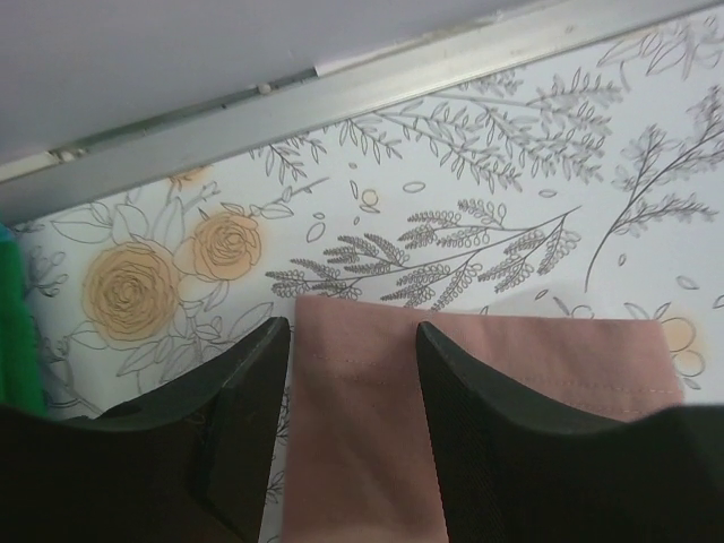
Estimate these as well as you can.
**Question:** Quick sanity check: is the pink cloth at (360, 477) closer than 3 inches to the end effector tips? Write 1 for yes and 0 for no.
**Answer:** 1

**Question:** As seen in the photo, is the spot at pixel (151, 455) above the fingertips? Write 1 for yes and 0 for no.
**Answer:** 0

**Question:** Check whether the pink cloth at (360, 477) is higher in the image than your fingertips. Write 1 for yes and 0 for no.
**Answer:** 0

